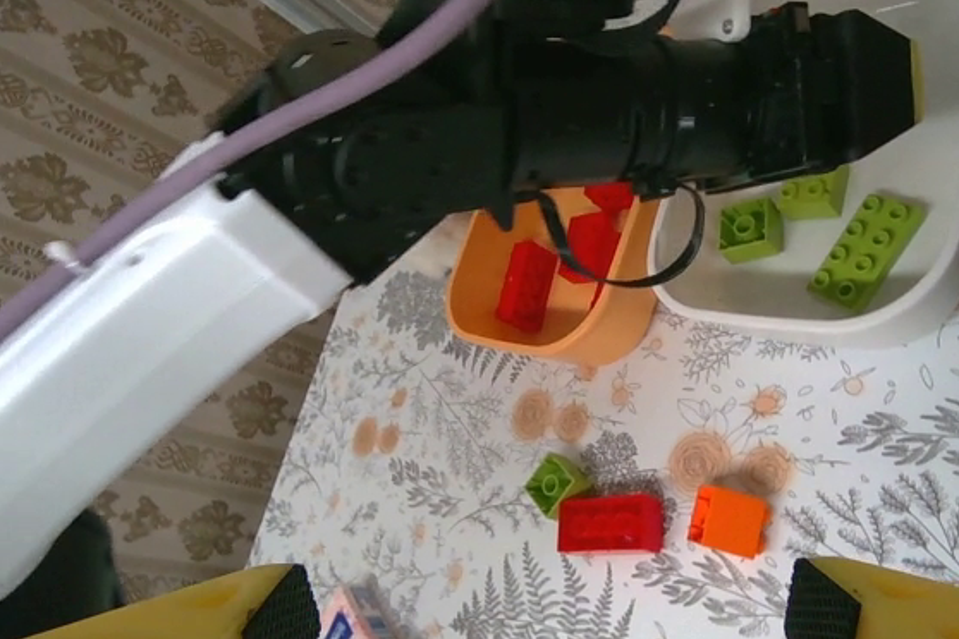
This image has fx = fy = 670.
Q1. camera fixed. does the lime green brick at (851, 277) move left or right to get centred horizontally?
A1. left

Q2. For the orange tray at (580, 335) to end up at the lime green brick at (851, 277), does it shift right or left?
A2. right

Q3. Is the orange lego at (729, 524) positioned right of where the gripper is? Write 1 for yes and 0 for no.
A3. 1

Q4. In the camera view, which way is the red lego at (621, 524) from the lime green brick at (851, 277): left or right?
A4. left

Q5. which way does the orange lego at (729, 524) move in the image to get to the orange tray at (580, 335), up or down?
A5. up

Q6. Is advancing the gripper 5 inches too little to take its fingertips up to the orange tray at (580, 335)? Write 1 for yes and 0 for no.
A6. 1

Q7. To reach the lime green brick at (851, 277), which vertical direction in the picture must the orange lego at (729, 524) travel?
A7. up

